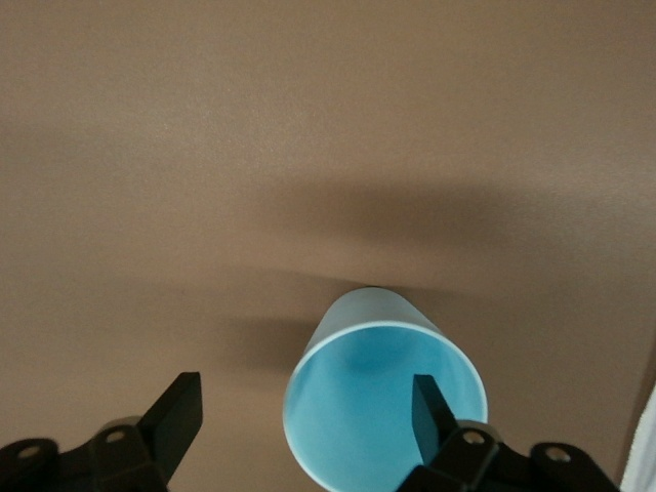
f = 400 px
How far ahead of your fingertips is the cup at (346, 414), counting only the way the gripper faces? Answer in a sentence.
Only counting the approach direction, the cup at (346, 414) is forward of the fingertip plane by 26 mm.
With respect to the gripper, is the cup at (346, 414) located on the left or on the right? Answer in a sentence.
With the gripper as reference, the cup at (346, 414) sits to the right.
